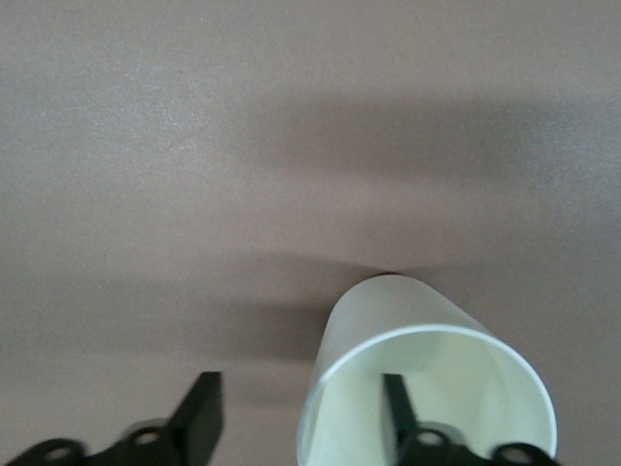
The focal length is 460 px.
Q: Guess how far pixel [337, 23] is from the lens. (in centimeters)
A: 18.6
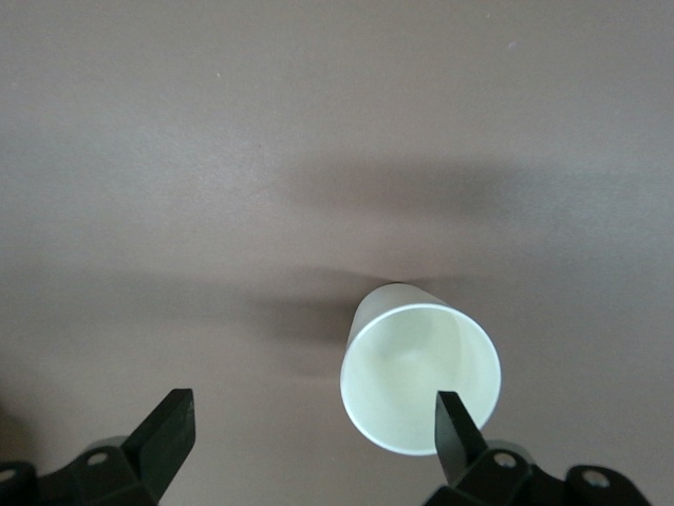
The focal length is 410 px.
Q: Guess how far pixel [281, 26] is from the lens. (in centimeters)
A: 24.4
